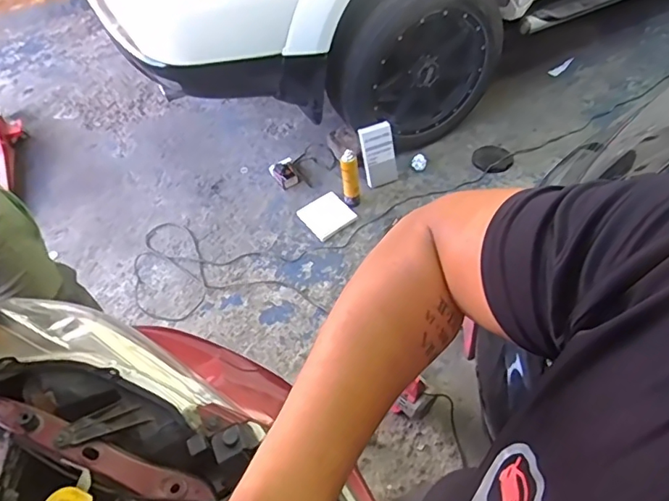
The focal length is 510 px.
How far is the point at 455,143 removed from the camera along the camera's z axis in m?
2.324

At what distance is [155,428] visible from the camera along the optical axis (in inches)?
30.51

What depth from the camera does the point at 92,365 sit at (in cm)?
78.7

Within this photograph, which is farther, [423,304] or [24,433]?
[24,433]

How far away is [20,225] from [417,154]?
1517mm

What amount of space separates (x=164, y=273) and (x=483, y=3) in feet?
5.363

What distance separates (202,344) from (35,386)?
0.281m

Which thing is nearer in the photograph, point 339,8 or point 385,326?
point 385,326

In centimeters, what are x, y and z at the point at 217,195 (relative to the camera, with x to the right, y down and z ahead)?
(-52.0, -24.9, 233.7)

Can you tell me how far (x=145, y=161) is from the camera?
248.7 cm

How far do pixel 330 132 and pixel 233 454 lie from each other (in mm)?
1785

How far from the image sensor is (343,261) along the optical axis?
202.1cm

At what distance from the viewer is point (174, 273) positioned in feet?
6.897

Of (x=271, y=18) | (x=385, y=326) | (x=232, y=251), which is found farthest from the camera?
(x=232, y=251)

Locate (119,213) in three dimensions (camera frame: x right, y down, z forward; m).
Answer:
(-0.944, -0.165, 2.324)

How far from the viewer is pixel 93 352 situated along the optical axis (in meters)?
0.811

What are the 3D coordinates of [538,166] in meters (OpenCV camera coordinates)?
(0.889, -0.367, 2.169)

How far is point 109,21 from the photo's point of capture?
2.044 metres

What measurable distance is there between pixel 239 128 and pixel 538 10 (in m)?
1.458

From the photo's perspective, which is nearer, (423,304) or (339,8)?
(423,304)

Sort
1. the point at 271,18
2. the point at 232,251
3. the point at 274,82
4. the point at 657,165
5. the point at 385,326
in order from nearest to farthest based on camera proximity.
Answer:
the point at 385,326
the point at 657,165
the point at 271,18
the point at 274,82
the point at 232,251

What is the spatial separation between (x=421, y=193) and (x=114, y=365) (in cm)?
159.3

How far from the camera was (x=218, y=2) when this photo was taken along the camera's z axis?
1.656 metres
